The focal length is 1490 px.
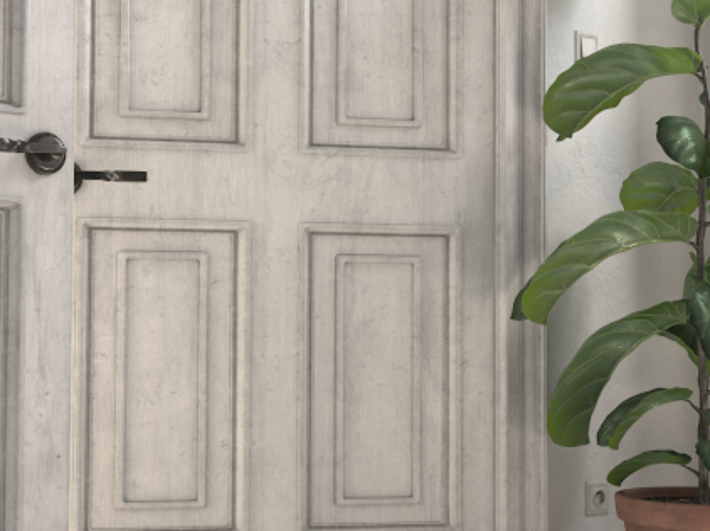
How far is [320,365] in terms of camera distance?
11.0ft

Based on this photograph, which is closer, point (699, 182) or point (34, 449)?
point (34, 449)

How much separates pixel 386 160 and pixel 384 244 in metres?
0.19

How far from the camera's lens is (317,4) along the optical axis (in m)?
3.37

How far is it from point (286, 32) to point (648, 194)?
3.03 feet

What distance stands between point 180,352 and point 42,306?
57 centimetres

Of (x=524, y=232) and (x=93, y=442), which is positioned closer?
(x=93, y=442)

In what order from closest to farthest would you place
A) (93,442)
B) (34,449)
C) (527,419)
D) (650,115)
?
(34,449)
(93,442)
(527,419)
(650,115)

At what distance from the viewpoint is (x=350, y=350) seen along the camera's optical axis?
132 inches

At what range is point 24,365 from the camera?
270cm

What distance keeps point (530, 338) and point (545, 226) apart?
0.26m

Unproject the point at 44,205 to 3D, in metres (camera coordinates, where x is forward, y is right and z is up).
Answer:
(2.74, -0.58, 0.11)

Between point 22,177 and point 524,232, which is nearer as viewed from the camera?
point 22,177

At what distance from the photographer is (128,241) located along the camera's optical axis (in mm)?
3233

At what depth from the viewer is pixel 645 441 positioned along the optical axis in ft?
12.2

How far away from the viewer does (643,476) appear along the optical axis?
12.2 ft

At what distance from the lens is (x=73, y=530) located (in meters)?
3.15

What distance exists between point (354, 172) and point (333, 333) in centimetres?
37

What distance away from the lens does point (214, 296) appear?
3280mm

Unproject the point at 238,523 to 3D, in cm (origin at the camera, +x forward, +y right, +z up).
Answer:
(326, -26, -57)

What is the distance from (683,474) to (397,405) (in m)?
0.87

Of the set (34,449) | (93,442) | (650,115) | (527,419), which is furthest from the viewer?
(650,115)

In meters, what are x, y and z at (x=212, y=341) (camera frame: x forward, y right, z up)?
(3.27, -0.31, -0.17)
